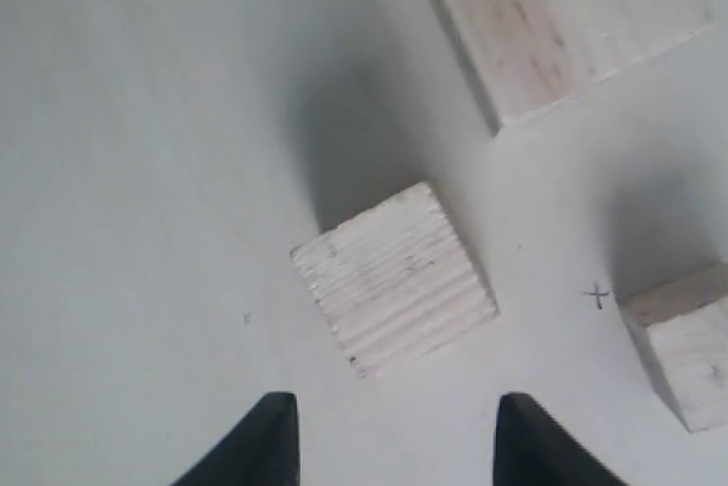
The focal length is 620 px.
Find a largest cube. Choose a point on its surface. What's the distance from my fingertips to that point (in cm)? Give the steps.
Where the fingertips would meet: at (392, 430), depth ~ 12.0 cm
Largest cube: at (398, 289), depth ~ 19.1 cm
Ahead = object depth - fingertip depth = 19.1 - 12.0 = 7.1 cm
Right of the fingertips ~ 0.2 cm
Down from the fingertips ~ -2.4 cm
Straight-line distance = sqrt(ahead**2 + right**2 + down**2) = sqrt(7.1**2 + 0.2**2 + (-2.4)**2) = 7.5 cm
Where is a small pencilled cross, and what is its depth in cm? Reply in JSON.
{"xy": [595, 295], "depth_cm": 23.3}
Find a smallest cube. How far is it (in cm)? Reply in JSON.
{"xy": [714, 334], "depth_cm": 19.3}
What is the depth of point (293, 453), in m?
0.11
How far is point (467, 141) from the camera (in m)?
0.23
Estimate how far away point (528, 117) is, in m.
0.18
